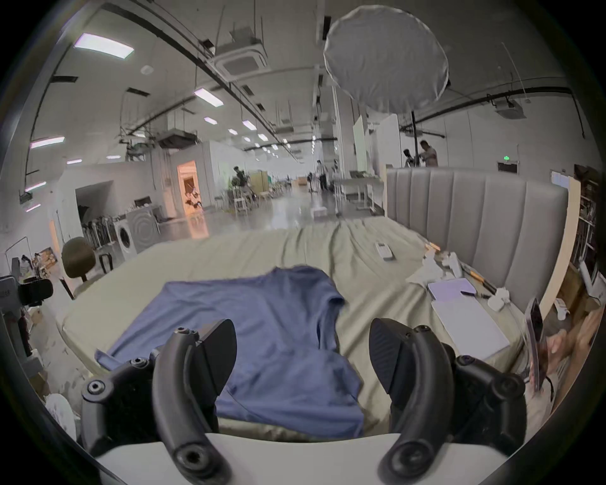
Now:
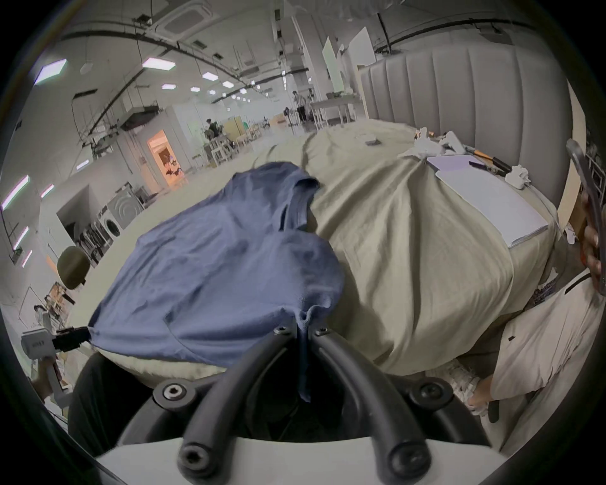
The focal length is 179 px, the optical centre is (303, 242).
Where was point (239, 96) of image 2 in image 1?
[270, 150]
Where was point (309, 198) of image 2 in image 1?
[336, 314]
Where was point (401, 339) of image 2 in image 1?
[383, 417]
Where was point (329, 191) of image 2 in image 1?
[351, 311]
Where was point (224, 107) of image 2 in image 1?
[254, 157]
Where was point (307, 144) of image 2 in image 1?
[333, 241]
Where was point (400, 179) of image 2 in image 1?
[404, 309]
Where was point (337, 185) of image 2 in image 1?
[358, 306]
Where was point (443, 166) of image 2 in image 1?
[439, 296]
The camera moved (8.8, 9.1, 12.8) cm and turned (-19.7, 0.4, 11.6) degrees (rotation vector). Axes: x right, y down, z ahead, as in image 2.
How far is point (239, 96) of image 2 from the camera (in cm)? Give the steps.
Match in image 1: (270, 150)
Lens distortion: too large to triangulate
Estimated depth ≈ 525.5 cm
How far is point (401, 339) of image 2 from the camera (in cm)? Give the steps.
Match in image 1: (383, 417)
Lens distortion: too large to triangulate
Estimated depth ≈ 11.7 cm
